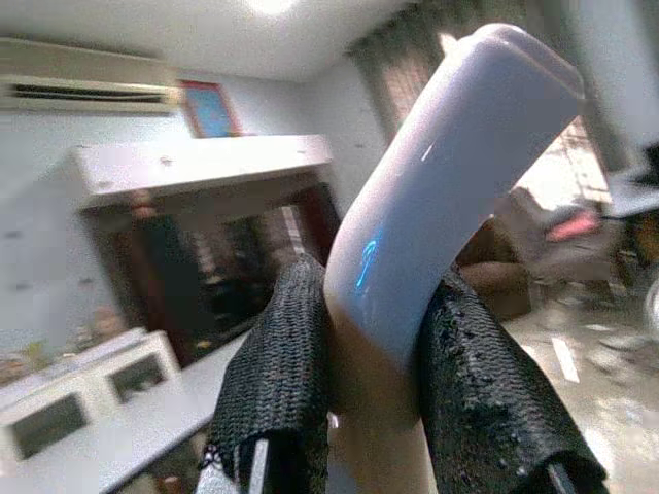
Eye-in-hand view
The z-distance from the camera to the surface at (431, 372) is 6 centimetres.
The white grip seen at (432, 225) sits 7 centimetres from the camera.
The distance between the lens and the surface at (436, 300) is 7 centimetres.
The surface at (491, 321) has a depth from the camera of 7 centimetres.
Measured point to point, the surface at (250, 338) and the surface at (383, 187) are 3 centimetres apart.
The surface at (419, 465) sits 8 centimetres from the camera.
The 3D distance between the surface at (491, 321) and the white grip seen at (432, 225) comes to 2 centimetres.
